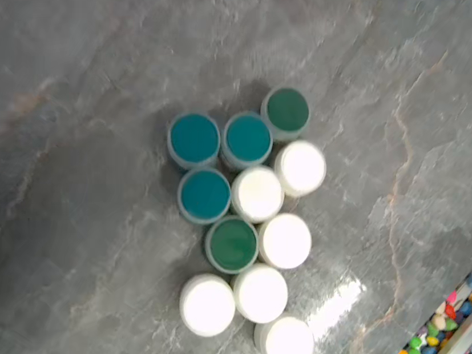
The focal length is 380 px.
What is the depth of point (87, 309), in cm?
24.6
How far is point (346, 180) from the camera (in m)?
0.296
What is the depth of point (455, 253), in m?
0.309
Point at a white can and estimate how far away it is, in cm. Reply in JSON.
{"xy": [283, 338], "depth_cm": 23.9}
